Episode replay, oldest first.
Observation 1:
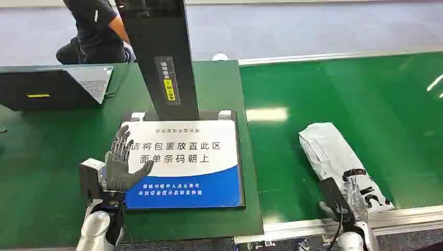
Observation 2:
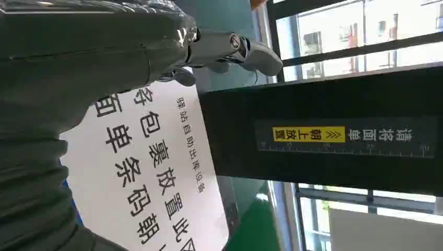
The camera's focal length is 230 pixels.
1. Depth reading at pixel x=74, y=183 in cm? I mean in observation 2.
20
